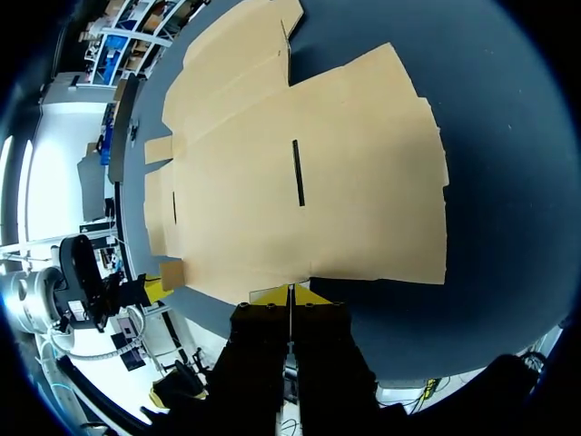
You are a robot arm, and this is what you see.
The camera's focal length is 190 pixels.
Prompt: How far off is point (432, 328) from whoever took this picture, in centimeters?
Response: 8.1 cm.

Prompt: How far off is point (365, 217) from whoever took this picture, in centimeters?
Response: 10.2 cm.

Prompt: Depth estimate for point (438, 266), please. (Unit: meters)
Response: 0.081 m.

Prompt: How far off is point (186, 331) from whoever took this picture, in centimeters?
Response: 215.0 cm.

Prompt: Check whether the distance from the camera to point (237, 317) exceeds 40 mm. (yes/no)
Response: Yes.

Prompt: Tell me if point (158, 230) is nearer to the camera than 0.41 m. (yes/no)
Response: Yes.

